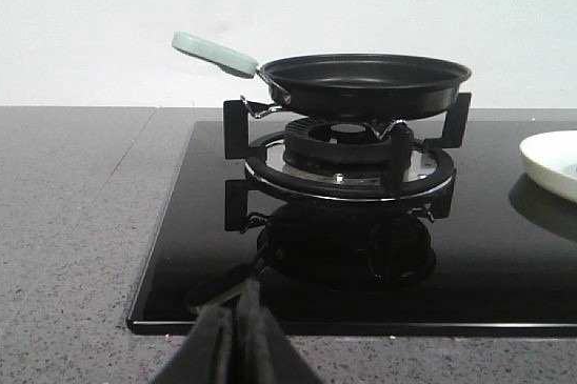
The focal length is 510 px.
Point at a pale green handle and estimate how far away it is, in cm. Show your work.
Location: (232, 60)
Opposite edges: (172, 38), (255, 71)
Apparent span = √((255 - 172)² + (71 - 38)²) = 89 px
Actual span ≈ 6.3 cm
Distance = focal length · actual span / apparent span = 510 · 6.3 / 89 = 36.1 cm
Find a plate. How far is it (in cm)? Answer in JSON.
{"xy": [550, 154], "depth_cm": 46.1}
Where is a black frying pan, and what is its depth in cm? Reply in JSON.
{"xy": [381, 94], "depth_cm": 35.4}
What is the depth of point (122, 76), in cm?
70.0
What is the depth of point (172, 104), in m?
0.719
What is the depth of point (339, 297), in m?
0.277
